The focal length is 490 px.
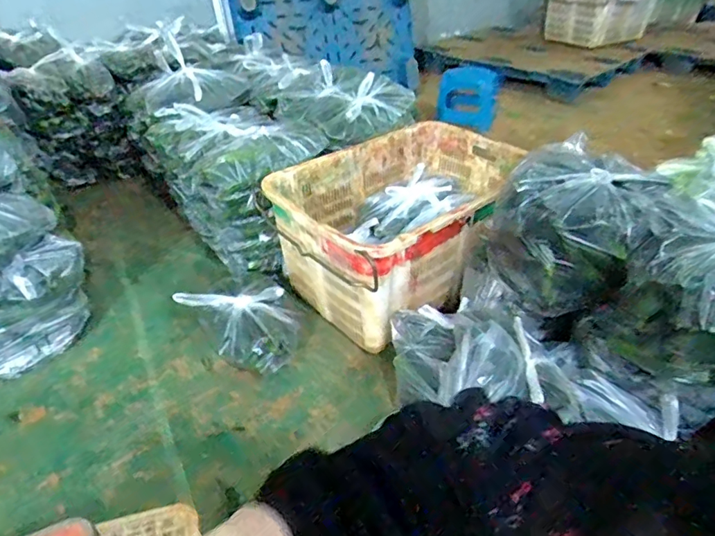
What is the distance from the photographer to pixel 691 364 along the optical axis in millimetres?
913

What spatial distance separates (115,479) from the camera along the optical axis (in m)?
1.019

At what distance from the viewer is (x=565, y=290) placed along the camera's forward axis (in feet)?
3.407

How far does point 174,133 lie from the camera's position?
153.9 centimetres

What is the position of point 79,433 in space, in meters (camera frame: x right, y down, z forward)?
(-0.618, 0.369, 1.099)

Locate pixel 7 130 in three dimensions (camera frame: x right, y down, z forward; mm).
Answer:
(-988, -388, 1394)

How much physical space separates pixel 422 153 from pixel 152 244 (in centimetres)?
94.6

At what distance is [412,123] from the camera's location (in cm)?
160.2

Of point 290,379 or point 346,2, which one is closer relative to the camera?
point 290,379

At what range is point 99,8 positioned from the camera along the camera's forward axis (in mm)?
2230

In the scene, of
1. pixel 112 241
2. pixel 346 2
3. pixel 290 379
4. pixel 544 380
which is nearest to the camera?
pixel 544 380

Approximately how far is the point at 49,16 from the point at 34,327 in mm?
1681

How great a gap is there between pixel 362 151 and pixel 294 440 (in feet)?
2.762

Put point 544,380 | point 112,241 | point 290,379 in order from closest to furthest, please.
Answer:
point 544,380
point 290,379
point 112,241

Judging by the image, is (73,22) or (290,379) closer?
(290,379)

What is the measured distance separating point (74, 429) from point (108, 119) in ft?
4.254

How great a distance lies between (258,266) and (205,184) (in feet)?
0.910

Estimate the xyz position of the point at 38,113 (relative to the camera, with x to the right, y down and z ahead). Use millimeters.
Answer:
(-1163, -562, 1802)

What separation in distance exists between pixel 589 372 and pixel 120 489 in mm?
970

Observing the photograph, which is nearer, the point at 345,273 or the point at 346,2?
the point at 345,273

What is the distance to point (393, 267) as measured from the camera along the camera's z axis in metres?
1.116

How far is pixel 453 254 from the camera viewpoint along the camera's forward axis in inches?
49.99

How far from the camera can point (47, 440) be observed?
108.5 centimetres
